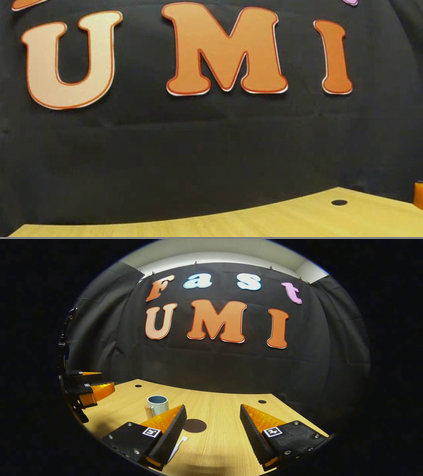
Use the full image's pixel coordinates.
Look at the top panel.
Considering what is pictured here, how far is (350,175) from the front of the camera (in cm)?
82.9

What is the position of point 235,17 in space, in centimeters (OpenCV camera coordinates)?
(9.7, -37.9, 74.8)

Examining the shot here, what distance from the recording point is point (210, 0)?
73.5 centimetres

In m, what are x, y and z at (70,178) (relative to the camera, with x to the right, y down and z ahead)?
(-0.412, 0.202, 0.617)

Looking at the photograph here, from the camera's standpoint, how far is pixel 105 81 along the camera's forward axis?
0.651 metres

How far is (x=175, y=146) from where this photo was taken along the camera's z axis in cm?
68.9

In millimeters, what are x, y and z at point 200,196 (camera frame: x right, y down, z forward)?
(-27, 266, 699)

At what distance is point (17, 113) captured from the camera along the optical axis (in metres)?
0.583

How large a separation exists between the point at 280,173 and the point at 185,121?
35.8cm

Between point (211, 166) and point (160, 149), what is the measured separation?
0.532 ft

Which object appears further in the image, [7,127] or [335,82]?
[335,82]

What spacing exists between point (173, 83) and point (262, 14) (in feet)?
1.388

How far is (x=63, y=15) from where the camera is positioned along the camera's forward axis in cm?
62.7

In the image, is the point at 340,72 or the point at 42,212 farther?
the point at 340,72

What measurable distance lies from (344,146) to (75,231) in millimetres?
967

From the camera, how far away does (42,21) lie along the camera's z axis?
60.9cm

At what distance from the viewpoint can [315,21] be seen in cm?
82.2

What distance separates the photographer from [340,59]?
2.737 ft

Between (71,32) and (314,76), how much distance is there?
0.816m

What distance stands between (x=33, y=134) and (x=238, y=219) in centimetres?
67.9

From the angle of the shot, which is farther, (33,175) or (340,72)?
(340,72)
